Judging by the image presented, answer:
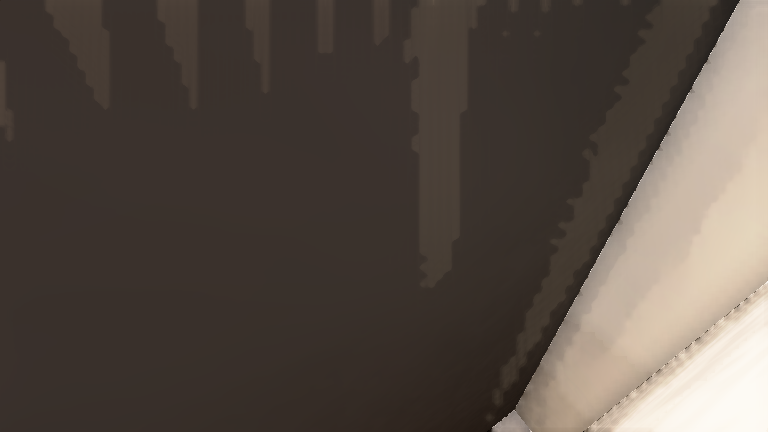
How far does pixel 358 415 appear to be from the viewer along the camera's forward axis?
0.44 metres

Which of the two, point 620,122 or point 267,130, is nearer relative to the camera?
point 267,130

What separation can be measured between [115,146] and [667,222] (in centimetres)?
60.6

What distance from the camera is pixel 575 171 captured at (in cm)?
35.7

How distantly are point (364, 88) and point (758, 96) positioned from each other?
0.42m

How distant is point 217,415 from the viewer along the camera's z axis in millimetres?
275

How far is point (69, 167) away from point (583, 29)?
29.5 cm

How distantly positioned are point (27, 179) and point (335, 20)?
131mm

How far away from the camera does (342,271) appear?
0.823 ft

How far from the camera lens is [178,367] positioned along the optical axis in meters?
0.22

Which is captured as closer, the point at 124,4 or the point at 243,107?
the point at 124,4

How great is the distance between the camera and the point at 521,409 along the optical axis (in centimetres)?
120.7

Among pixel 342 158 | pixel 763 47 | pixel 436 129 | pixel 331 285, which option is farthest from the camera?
pixel 763 47

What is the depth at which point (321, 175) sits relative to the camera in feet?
0.63

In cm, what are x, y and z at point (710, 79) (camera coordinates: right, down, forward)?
(35.2, -14.7, 37.0)

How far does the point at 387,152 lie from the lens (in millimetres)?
206

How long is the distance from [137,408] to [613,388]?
85.9 centimetres

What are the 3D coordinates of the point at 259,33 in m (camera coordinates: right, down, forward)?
(-0.049, -0.072, 0.135)

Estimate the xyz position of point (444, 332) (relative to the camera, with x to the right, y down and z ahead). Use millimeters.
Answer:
(76, 146, 431)

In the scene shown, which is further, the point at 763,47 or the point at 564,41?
the point at 763,47

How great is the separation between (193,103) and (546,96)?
234mm

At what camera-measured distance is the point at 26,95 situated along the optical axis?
0.364 feet

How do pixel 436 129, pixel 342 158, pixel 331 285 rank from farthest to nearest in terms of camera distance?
1. pixel 331 285
2. pixel 436 129
3. pixel 342 158
